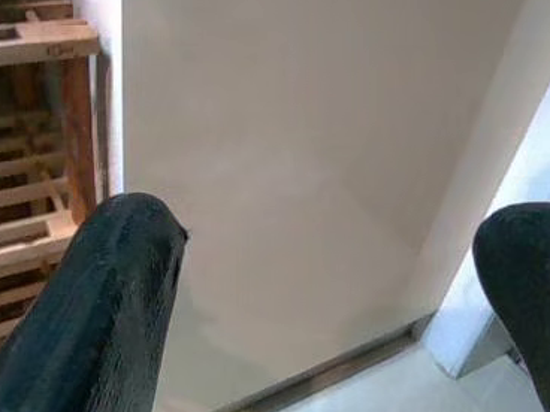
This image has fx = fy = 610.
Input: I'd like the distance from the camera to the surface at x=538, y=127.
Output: approximately 0.768 metres
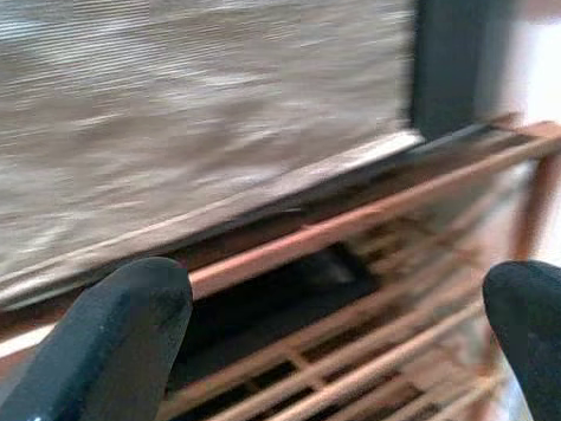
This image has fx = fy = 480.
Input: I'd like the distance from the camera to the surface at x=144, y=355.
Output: approximately 0.080 metres
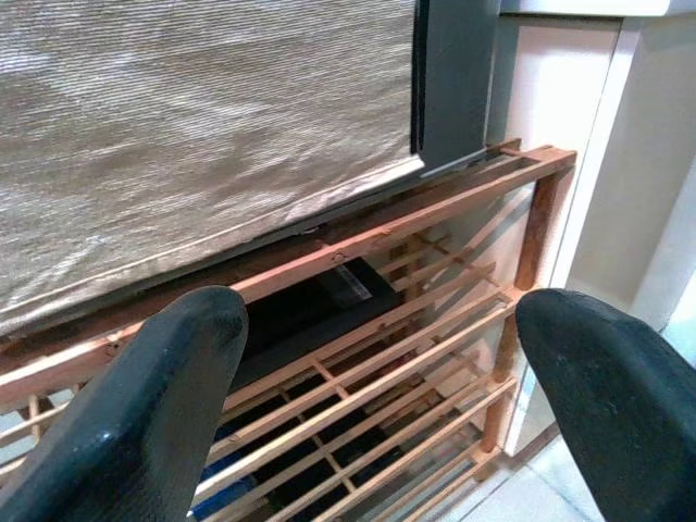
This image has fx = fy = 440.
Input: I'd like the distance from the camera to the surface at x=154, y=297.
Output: approximately 0.294 metres
